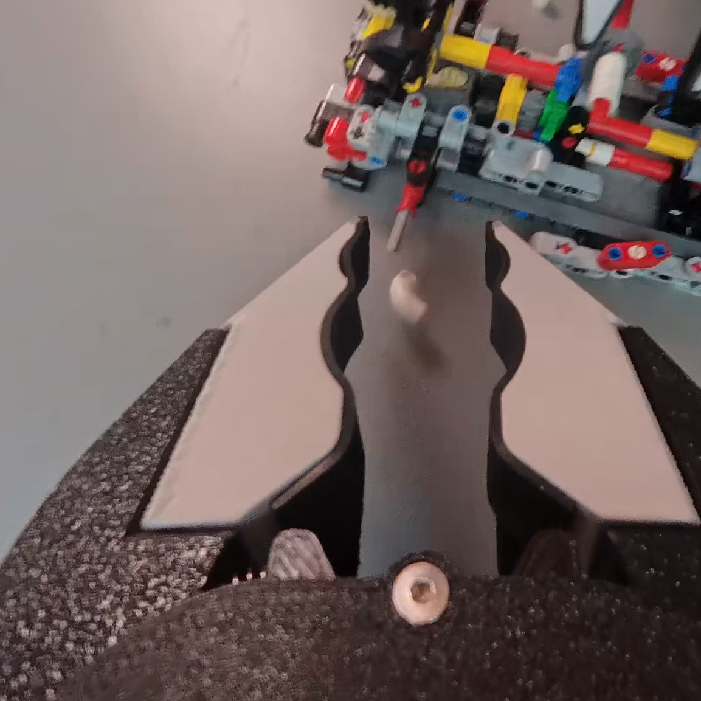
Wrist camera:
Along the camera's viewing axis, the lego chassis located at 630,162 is 15cm out.
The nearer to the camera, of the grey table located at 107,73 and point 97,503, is point 97,503.
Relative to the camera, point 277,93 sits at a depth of 20cm.
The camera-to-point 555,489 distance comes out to 7cm.
